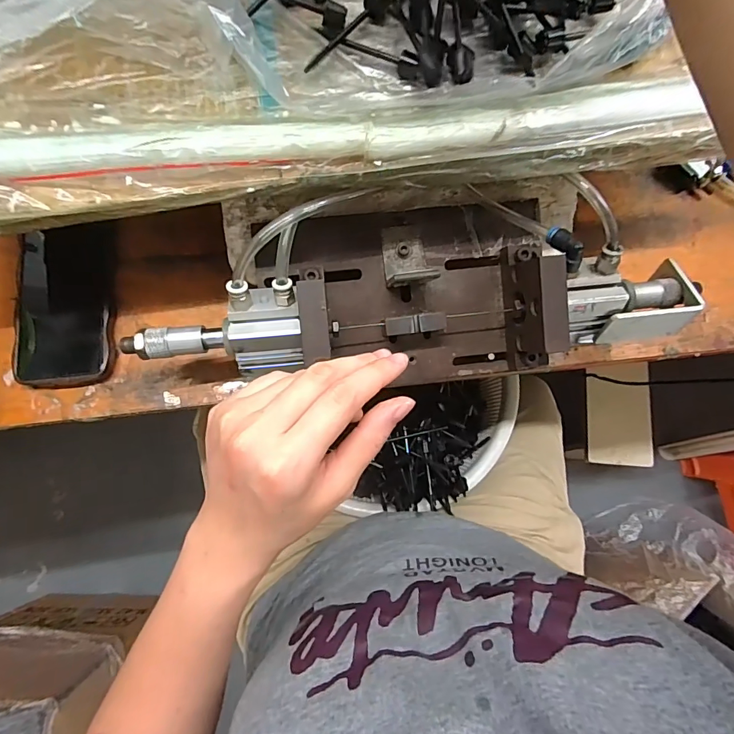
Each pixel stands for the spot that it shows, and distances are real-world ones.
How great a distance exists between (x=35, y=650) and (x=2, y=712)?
0.377ft

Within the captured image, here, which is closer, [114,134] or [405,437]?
[114,134]

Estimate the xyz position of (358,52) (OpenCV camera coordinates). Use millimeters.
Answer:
(-6, -223, 304)

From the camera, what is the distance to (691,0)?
0.185 meters

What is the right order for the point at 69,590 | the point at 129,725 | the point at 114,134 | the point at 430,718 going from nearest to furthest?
the point at 430,718 < the point at 129,725 < the point at 114,134 < the point at 69,590

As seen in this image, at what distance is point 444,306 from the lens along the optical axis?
376 mm

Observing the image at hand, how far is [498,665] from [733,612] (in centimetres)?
72.6

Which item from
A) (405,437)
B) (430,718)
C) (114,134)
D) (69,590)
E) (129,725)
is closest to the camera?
(430,718)

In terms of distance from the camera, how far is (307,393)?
203 millimetres

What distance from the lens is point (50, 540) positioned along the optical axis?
1.023 m

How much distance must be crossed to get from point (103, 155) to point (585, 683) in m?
0.379

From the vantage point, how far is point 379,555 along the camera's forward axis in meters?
0.348

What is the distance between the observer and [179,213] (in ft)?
1.405

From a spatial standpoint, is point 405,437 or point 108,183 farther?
point 405,437

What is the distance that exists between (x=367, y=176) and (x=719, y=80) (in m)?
0.184

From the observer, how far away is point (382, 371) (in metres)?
0.213

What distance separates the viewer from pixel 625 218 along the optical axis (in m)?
0.447

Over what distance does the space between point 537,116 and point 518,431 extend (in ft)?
1.301

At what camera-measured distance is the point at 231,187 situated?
0.919ft

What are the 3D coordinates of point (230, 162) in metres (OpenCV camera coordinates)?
(-0.087, -0.129, 0.271)

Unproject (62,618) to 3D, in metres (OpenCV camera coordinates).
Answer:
(-0.588, 0.485, 0.825)

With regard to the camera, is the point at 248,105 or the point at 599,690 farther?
the point at 248,105

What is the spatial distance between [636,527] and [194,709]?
2.454ft
